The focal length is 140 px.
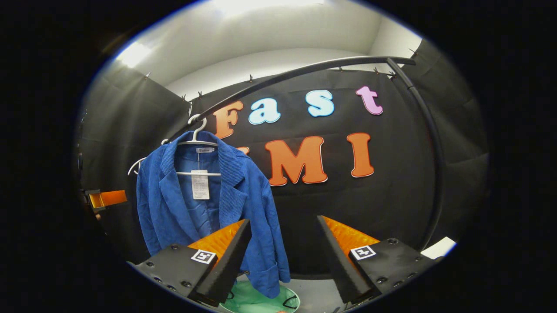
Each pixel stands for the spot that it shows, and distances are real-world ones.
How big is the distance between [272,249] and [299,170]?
0.570 m

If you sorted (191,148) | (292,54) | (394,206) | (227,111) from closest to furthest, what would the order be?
(191,148)
(394,206)
(227,111)
(292,54)

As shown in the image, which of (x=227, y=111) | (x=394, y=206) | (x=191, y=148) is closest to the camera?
(x=191, y=148)

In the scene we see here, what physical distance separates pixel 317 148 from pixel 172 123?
4.168 feet

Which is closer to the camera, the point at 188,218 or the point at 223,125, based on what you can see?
the point at 188,218

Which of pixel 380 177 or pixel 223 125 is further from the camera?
pixel 223 125

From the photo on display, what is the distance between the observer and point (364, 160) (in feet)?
2.601

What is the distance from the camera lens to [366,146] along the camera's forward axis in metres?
0.799

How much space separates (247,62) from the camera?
165.4cm

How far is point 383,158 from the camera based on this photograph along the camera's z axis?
2.493 feet

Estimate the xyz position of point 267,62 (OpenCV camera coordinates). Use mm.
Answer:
(-196, -1727, 1679)

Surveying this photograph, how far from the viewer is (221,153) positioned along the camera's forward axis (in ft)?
1.181

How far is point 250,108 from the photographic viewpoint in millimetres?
991

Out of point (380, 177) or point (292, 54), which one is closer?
point (380, 177)

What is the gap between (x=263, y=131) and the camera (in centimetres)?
94.2

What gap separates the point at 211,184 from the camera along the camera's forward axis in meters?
0.383

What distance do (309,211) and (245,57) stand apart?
2544 millimetres

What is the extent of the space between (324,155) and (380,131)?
18.38 inches

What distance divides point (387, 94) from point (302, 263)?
69.33 inches

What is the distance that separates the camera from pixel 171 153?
1.062ft

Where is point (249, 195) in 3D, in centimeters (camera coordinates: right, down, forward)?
(-8.5, 11.7, 38.1)

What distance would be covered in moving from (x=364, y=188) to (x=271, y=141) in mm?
713

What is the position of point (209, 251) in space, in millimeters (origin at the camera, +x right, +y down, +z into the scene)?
(-54, 79, 74)
